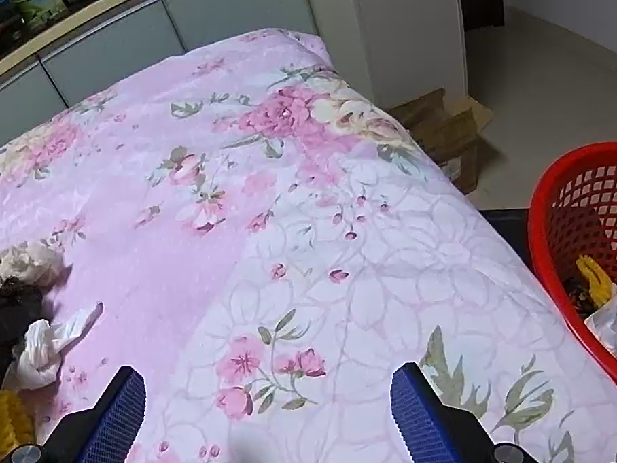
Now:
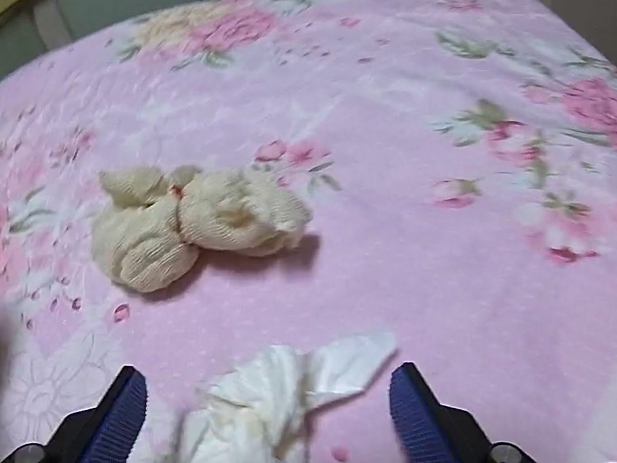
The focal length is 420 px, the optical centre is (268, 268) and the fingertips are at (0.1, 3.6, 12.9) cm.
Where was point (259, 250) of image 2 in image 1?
[41, 282]
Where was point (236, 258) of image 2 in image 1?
[36, 291]
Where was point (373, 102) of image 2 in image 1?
[115, 176]
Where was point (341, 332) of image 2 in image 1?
[73, 312]
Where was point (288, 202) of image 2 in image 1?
[42, 249]
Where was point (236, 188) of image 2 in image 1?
[18, 250]
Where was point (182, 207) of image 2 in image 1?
[0, 269]
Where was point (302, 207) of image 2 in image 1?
[53, 251]
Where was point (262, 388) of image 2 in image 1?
[30, 342]
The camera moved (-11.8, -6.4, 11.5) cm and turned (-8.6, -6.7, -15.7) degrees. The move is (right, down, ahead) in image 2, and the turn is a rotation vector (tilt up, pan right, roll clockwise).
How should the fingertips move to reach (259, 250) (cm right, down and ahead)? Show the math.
In image 1: (41, 282)
Lens distortion: too large to triangulate
Depth by eye ≈ 16.4 cm
Right of the camera = (x - centre x) × depth / focal length = (259 - 268) × 16.4 / 420 = -0.4 cm
Down from the camera = (y - centre y) × depth / focal length = (250 - 268) × 16.4 / 420 = -0.7 cm
From the fingertips = (right, down, depth) - fingertips = (-0.4, -0.7, 16.4) - (0.1, 3.6, 12.9) = (-0.5, -4.3, 3.5) cm
Would the fingertips close on that exact spot? no
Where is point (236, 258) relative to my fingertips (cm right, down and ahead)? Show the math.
In image 1: (36, 291)
Lens distortion: too large to triangulate
Depth by eye ≈ 17.6 cm
Right of the camera = (x - centre x) × depth / focal length = (236 - 268) × 17.6 / 420 = -1.3 cm
Down from the camera = (y - centre y) × depth / focal length = (258 - 268) × 17.6 / 420 = -0.4 cm
From the fingertips = (right, down, depth) - fingertips = (-1.3, -0.4, 17.6) - (0.1, 3.6, 12.9) = (-1.4, -4.0, 4.7) cm
Would the fingertips close on that exact spot? no
